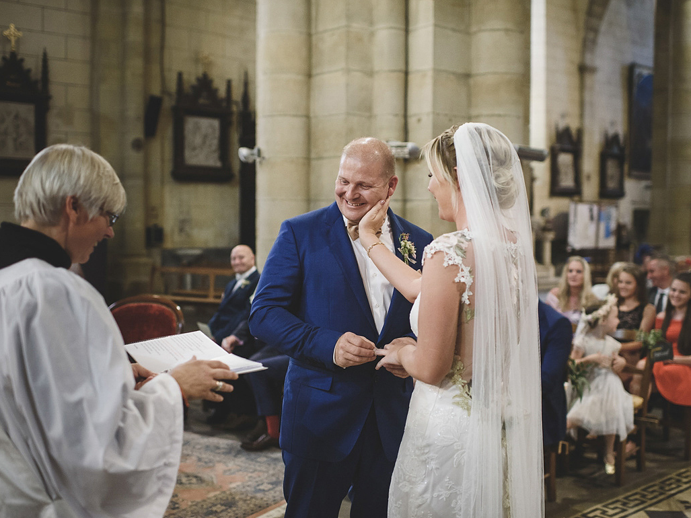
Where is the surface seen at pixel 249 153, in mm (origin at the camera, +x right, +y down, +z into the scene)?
(-767, -845, 5374)

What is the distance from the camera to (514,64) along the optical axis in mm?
4969

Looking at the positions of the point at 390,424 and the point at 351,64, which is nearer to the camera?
the point at 390,424

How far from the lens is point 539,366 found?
208 centimetres

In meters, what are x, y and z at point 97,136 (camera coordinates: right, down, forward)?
(-3.46, -1.72, 9.40)

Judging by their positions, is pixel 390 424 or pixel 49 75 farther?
pixel 49 75

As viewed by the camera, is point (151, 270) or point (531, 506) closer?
point (531, 506)

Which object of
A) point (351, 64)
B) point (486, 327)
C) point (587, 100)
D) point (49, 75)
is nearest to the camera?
point (486, 327)

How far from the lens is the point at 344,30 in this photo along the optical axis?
16.3ft

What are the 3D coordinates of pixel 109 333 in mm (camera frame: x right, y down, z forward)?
(-513, 161, 1455)

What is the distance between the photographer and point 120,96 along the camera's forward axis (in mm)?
9429

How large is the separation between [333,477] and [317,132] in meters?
3.38

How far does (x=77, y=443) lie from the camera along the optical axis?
4.66 feet

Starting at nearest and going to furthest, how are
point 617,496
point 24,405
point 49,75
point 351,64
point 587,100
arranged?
point 24,405 < point 617,496 < point 351,64 < point 49,75 < point 587,100

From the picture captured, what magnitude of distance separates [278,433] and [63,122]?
253 inches

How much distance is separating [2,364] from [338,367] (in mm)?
1095

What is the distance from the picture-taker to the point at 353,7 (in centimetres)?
497

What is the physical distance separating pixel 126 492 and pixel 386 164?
1.34 m

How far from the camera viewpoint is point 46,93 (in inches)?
350

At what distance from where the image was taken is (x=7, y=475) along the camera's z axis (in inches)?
56.7

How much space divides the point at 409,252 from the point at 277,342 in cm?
58

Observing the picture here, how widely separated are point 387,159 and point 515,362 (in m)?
0.82

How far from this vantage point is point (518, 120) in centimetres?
502
